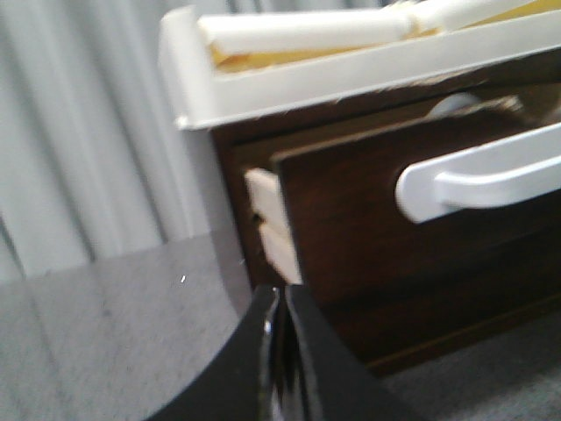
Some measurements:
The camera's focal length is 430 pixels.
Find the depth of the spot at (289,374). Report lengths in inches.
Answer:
About 3.5 inches.
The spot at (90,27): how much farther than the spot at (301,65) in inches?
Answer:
It's 17.8 inches deeper.
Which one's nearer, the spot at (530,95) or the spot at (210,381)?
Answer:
The closer one is the spot at (210,381).
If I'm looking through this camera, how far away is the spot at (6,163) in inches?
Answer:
Roughly 28.8 inches.
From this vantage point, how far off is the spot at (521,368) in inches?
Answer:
Its depth is about 11.9 inches.
